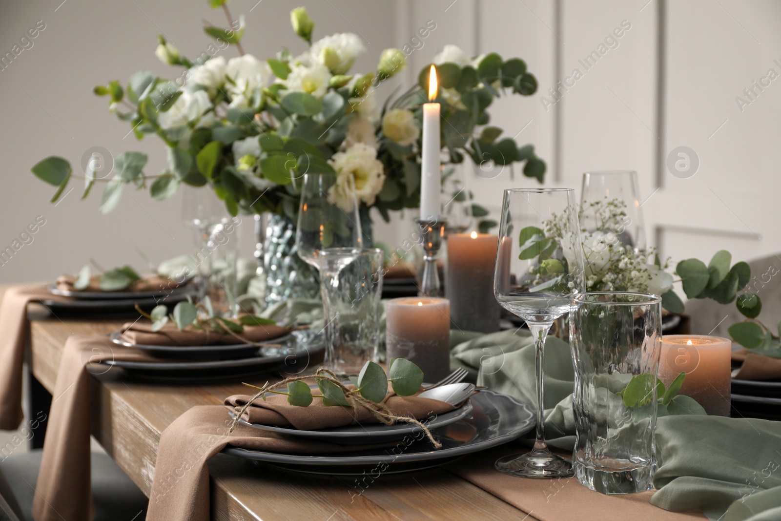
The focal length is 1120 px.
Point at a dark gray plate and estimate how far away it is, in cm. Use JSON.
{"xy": [417, 453], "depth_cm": 90.5}
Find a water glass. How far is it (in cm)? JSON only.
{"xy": [615, 389], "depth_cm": 86.5}
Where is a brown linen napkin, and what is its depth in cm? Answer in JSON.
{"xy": [195, 336], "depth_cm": 125.5}
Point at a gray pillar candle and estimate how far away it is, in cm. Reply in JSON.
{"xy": [472, 281], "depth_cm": 131.7}
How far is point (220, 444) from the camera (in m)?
0.91
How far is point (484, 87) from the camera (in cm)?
155.3
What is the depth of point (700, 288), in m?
1.15
